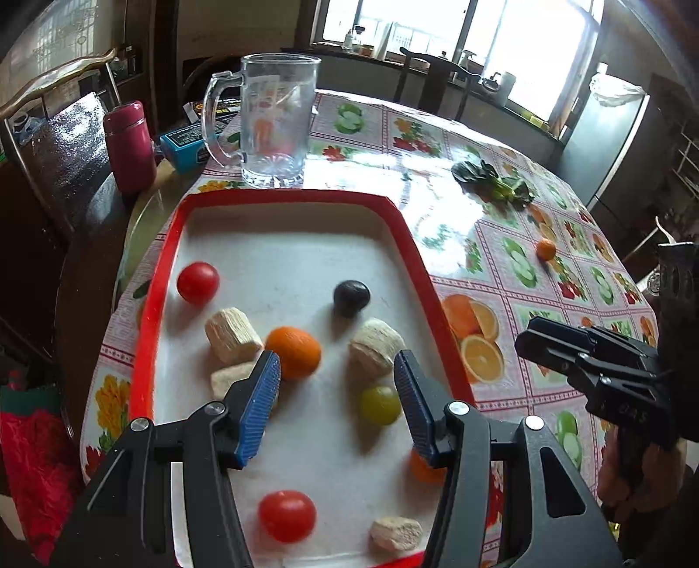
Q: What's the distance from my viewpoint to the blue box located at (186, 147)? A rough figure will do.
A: Around 27 centimeters.
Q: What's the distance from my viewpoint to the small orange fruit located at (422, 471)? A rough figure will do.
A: Around 13 centimeters.
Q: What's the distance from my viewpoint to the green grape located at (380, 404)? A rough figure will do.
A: Around 15 centimeters.
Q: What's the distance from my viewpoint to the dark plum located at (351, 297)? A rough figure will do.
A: Around 19 centimeters.
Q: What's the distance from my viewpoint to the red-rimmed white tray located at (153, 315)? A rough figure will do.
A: Around 15 centimeters.
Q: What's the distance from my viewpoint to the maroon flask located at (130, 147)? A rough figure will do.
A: Around 25 centimeters.
